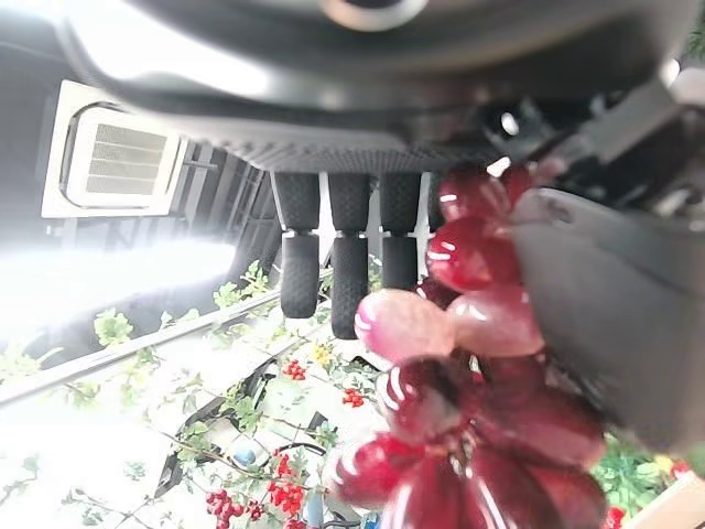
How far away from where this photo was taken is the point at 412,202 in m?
0.13

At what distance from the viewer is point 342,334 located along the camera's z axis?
14.3 cm

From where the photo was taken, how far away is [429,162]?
0.09 m

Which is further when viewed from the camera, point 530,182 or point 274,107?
point 530,182

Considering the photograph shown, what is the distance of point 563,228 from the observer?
2.36 inches

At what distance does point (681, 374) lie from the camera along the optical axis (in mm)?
63

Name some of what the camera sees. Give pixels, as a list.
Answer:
- grapes [463, 409]

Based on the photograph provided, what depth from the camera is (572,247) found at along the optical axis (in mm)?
61

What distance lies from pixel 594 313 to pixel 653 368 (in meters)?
0.02

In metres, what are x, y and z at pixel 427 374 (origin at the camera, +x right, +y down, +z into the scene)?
(0.013, 0.022, 0.075)

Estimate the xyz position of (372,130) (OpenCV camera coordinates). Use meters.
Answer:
(0.001, -0.025, 0.057)

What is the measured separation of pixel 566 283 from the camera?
2.58 inches

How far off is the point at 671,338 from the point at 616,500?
0.76m

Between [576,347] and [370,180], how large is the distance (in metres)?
0.10

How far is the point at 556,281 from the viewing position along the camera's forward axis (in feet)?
0.22

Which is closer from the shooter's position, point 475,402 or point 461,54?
point 461,54
